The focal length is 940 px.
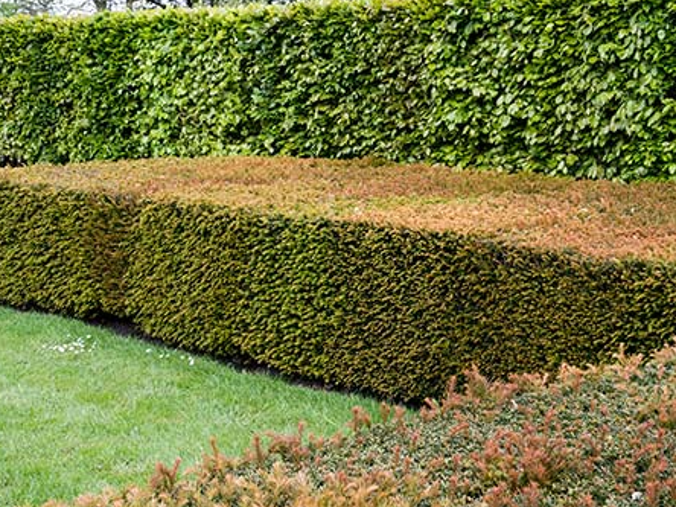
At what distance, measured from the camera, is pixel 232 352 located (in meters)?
5.97

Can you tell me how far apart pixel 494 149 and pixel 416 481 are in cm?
568

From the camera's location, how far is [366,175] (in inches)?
286

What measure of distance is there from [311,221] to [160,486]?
3.26 m

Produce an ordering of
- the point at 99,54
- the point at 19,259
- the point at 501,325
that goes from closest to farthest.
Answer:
the point at 501,325 → the point at 19,259 → the point at 99,54

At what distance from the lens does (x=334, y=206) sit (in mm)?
5753

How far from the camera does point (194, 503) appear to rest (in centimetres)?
218

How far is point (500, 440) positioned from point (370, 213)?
10.0ft

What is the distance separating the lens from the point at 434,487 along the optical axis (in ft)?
7.11

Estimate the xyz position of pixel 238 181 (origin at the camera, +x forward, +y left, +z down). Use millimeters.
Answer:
(7095, 756, -543)

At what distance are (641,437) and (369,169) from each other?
17.9 feet

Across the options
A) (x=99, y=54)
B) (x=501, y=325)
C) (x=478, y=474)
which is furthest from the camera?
(x=99, y=54)

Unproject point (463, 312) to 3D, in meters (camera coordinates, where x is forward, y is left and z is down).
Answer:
(4.85, -0.65, 0.31)

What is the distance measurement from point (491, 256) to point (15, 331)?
142 inches

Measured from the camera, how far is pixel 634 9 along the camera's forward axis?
6.65 meters

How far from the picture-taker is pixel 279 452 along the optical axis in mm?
2523

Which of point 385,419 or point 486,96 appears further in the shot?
point 486,96

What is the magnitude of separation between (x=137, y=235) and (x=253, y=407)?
6.21 ft

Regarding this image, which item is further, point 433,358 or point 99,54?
point 99,54

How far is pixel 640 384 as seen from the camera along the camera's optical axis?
9.42 ft

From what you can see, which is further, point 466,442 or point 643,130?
point 643,130

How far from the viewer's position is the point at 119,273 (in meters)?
6.68

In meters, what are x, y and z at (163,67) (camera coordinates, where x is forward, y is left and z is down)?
(10.73, 2.00, -2.13)
